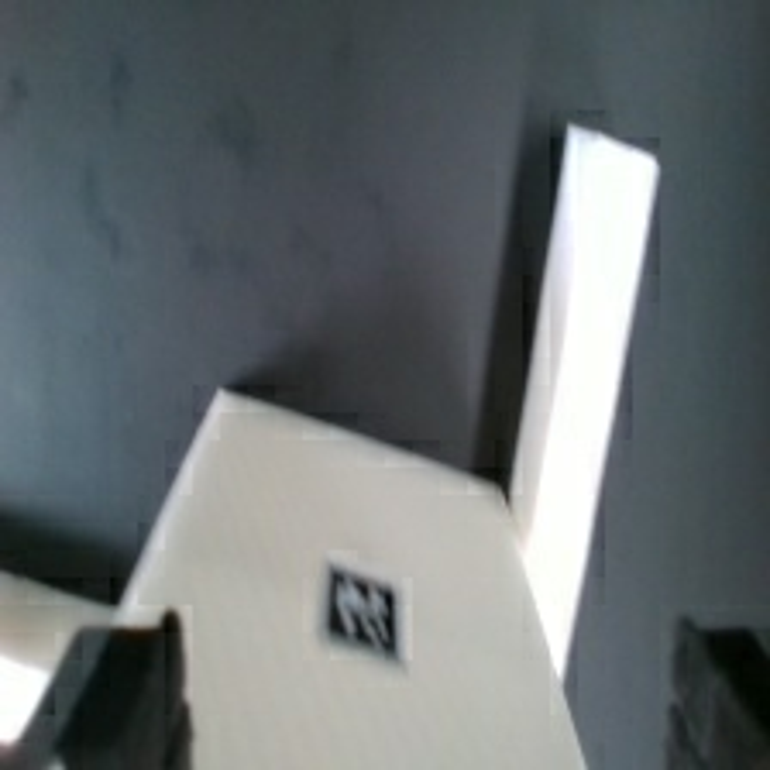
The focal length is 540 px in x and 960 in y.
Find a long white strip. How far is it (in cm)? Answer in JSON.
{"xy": [606, 197], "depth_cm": 18.5}
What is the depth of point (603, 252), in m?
0.19
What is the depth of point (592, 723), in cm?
25.5
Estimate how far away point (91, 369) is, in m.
0.22
